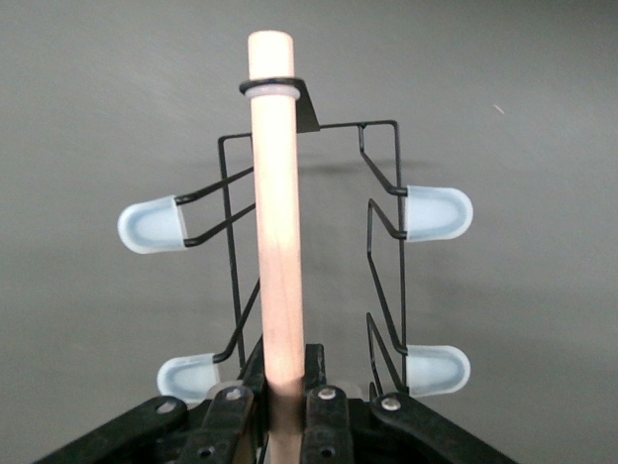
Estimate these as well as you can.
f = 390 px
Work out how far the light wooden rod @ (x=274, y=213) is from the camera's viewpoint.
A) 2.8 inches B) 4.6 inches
B) 4.6 inches
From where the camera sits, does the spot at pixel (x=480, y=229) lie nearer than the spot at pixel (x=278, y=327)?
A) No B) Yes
A) No
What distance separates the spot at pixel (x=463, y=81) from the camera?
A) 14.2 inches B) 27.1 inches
A) 14.2 inches
